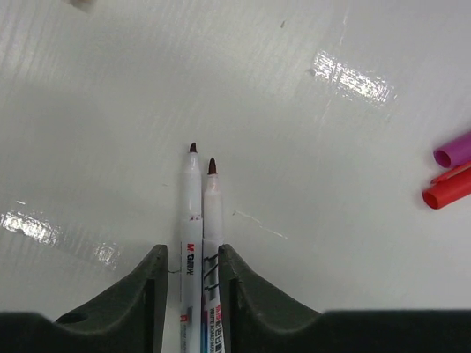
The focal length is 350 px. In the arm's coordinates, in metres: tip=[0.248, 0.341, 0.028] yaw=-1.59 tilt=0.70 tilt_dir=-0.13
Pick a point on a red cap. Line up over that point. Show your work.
Red cap: at (452, 184)
Going straight down, the gripper lands at: (191, 246)
Offset right in the picture ≈ 0.126 m
Offset up in the picture ≈ 0.026 m
Picture right, in the arm's axes = (cos(yaw), sin(yaw)) = (cos(-1.59), sin(-1.59)) = (-0.019, -1.000)
Picture up, in the arm's axes = (-sin(yaw), cos(yaw)) = (1.000, -0.019)
Move = offset right × picture right + offset up × picture up = 0.126 × (-0.019, -1.000) + 0.026 × (1.000, -0.019) = (0.024, -0.126) m
New position = tip + move = (0.248, 0.341) + (0.024, -0.126) = (0.272, 0.215) m
Length of the move = √(0.024² + (-0.126)²) = 0.128 m
Already lined up (within 0.02 m)? 0.128 ≥ 0.02, so no
